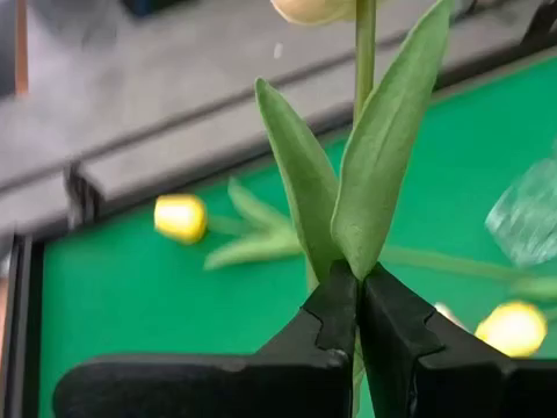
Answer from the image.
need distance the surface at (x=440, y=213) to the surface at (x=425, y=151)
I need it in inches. About 3.2 in, straight-line.
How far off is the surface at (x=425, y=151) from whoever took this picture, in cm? Looks like 39.8 cm.
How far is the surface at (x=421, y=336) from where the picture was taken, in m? Depth: 0.062 m.
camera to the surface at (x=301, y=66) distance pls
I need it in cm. Roughly 198.2 cm from the viewpoint.
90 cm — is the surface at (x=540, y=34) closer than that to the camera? yes
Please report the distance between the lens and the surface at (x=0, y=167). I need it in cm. 188.5 cm or so.
